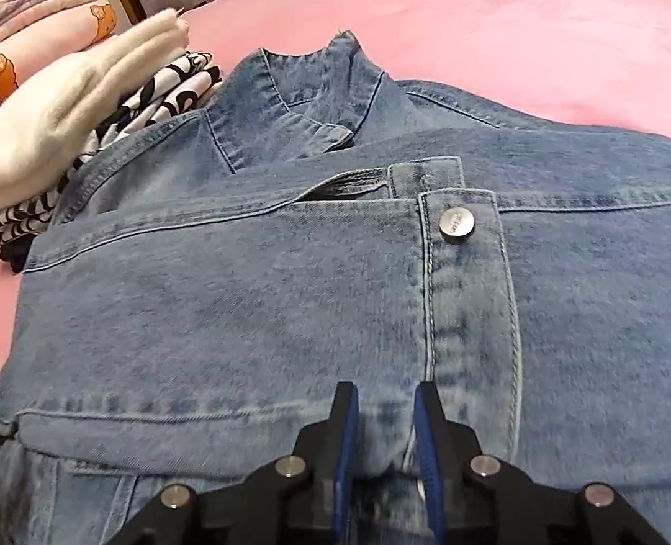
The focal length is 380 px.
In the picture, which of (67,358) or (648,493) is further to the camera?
(67,358)

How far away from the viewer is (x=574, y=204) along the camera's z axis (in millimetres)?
164

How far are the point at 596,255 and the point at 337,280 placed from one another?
0.124 meters

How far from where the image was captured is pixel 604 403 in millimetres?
110

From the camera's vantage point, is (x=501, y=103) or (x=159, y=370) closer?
(x=159, y=370)

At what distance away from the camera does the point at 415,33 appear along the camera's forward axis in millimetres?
357

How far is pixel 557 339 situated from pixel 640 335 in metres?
0.039

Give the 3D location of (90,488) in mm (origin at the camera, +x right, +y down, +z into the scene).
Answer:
(-141, 114, 152)

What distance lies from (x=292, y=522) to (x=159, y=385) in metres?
0.137

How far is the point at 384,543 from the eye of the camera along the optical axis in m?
0.110

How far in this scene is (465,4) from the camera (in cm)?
39.9

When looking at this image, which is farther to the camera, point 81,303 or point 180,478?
point 81,303

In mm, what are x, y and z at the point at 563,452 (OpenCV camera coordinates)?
(81, 65, 107)

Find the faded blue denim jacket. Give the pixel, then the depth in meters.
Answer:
(283,263), 0.192 meters

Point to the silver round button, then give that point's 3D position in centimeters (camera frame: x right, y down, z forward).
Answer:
[457,225], at (5.6, -2.2, 17.0)

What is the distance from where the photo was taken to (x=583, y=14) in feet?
1.050

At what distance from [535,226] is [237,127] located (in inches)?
9.26

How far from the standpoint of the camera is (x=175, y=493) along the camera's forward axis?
6.6 cm

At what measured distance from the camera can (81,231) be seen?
0.913ft
